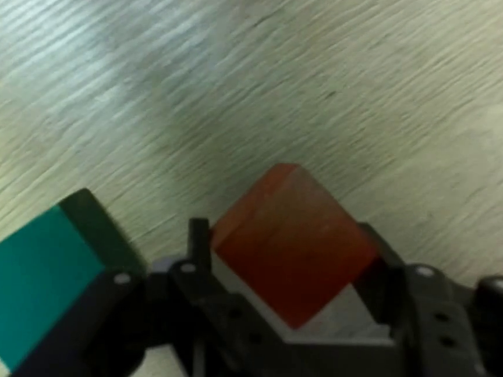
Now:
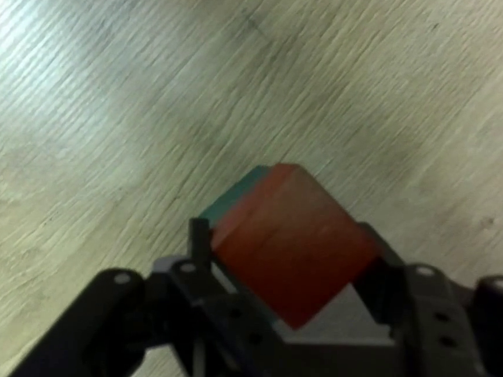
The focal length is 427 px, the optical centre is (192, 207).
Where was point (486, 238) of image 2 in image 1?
hidden
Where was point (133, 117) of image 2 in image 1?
out of view
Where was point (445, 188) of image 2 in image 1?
hidden
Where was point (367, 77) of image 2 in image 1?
[237, 132]
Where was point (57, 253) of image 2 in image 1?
out of view
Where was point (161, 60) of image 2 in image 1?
out of view
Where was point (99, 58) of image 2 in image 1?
out of view
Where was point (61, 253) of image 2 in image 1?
out of view
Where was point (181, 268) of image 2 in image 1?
on the gripper
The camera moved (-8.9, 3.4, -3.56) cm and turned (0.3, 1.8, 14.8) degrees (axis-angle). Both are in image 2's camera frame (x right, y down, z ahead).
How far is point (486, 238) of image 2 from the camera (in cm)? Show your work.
In image 1: hidden, so can't triangulate
Depth: about 24.9 cm
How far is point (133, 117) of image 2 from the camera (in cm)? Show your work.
In image 1: out of view, so can't triangulate
Depth: about 21.9 cm
